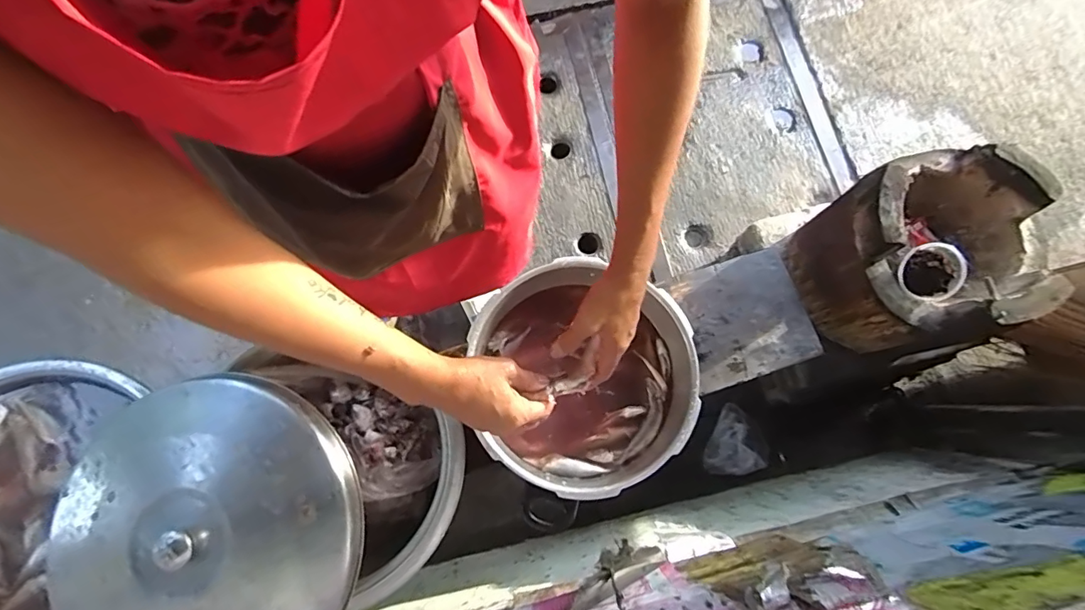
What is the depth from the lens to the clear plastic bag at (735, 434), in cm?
116.4
